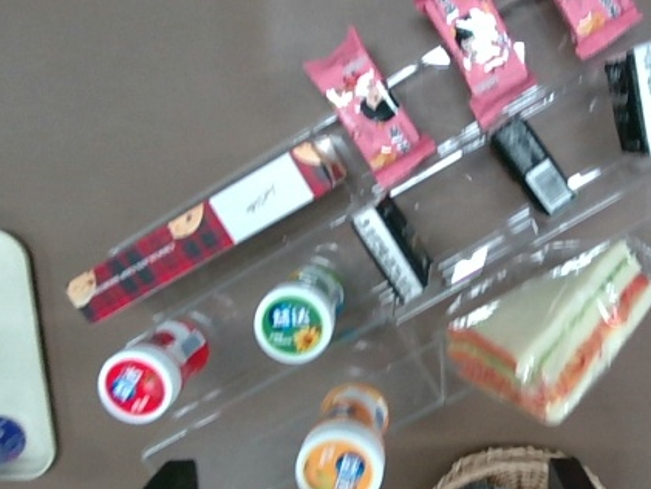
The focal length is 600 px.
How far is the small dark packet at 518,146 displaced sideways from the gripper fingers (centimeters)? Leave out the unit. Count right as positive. 8.0
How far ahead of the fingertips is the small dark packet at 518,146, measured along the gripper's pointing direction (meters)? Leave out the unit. 0.280
